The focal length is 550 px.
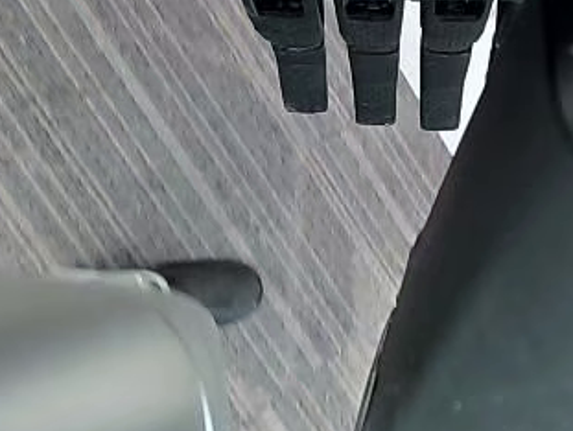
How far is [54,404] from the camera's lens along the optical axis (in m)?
0.102

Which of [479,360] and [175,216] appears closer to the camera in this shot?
[479,360]

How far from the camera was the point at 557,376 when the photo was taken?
60 mm

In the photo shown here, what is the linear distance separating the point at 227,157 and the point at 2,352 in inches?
21.56

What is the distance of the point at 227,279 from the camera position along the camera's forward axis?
24.47 inches

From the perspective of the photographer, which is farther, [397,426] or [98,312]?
[98,312]

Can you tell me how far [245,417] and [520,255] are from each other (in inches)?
24.24

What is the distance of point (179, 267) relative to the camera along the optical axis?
24.54 inches

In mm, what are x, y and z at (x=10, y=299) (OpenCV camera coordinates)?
(-46, 14, 110)

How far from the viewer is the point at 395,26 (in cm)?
11.8

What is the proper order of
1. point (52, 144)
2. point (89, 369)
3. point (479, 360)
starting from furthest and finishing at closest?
point (52, 144), point (89, 369), point (479, 360)

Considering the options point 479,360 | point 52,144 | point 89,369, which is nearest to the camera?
point 479,360

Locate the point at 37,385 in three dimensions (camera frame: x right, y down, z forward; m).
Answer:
(-0.038, 0.026, 0.102)

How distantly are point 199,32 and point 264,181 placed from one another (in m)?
0.184

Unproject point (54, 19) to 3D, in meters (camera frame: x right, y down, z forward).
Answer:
(-0.234, -0.206, 0.621)

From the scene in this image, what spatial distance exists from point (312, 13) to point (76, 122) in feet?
1.822

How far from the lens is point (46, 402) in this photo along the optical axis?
10.1 cm

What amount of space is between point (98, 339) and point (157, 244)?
52.9 centimetres

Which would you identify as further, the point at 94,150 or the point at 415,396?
the point at 94,150

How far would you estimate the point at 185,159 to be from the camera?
63.7 centimetres

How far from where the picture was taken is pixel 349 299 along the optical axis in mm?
653

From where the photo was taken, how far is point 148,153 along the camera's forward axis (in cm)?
63.2

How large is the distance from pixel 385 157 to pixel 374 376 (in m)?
0.603
